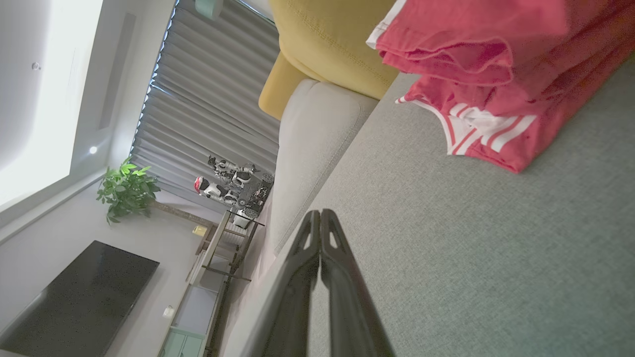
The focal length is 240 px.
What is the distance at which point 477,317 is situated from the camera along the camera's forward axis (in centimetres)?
14.5

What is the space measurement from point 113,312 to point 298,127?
2514 millimetres

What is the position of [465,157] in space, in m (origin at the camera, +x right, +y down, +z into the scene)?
(0.118, -0.032, 0.194)

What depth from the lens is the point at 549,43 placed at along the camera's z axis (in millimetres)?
102

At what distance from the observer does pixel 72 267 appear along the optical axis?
91.41 inches

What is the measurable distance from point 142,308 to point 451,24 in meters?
3.201

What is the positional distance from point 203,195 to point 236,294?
199.6 centimetres

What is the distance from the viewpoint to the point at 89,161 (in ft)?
11.036

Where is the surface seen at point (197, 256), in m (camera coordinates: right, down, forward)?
(-1.583, 0.762, 3.206)

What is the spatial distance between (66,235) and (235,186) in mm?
1999

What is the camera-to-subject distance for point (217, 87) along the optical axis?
136.19 inches

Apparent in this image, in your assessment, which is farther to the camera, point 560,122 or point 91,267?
point 91,267

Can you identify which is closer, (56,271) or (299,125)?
(299,125)

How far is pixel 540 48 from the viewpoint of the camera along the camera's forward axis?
0.103 metres

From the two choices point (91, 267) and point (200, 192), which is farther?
point (200, 192)

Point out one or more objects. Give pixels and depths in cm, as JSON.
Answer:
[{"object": "garment", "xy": [496, 60], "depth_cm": 11.6}]

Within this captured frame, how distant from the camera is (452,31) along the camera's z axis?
14.6cm

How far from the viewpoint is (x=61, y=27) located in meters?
2.011
